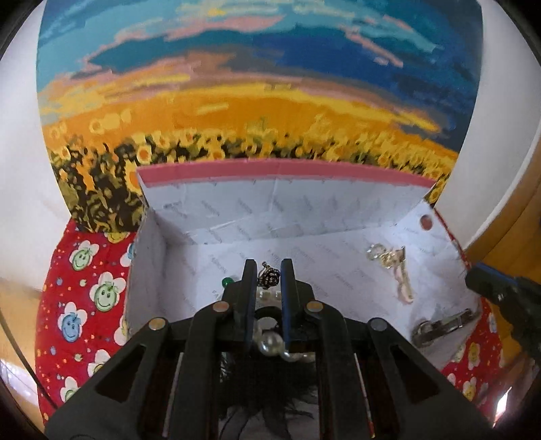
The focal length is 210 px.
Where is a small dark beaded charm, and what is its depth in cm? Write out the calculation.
Position in the image: (268, 278)
Edge pixels: (265, 288), (272, 267)
Size in pixels = √((272 - 265)² + (288 - 267)²) = 22 px
Physical size ≈ 1.4 cm
Depth = focal length × physical size / size in pixels = 210 × 1.4 / 22 = 13.4 cm
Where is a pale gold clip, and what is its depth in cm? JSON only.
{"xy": [402, 271], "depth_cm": 17.6}
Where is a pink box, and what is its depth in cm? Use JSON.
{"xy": [281, 168], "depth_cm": 13.5}
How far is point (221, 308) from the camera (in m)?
0.077
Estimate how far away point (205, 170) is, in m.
0.124
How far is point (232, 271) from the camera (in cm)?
16.8
